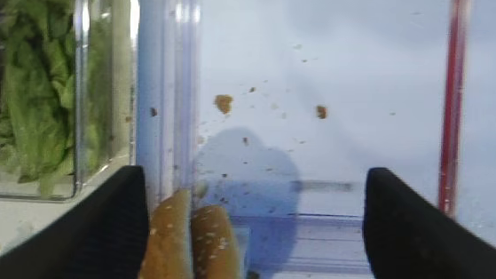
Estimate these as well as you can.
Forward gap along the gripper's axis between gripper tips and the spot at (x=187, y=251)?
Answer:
Approximately 0.058 metres
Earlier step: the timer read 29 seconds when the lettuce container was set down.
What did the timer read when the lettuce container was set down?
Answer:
The timer read 29 seconds.
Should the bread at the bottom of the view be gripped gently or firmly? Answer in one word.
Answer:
Gently
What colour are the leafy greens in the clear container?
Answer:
The leafy greens are green.
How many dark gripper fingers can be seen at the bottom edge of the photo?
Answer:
Two dark gripper fingers can be seen.
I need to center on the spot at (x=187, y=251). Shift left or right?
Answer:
Left
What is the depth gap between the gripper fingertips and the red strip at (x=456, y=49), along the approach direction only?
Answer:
Approximately 0.153 metres
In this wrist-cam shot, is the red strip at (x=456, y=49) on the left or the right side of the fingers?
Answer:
Right
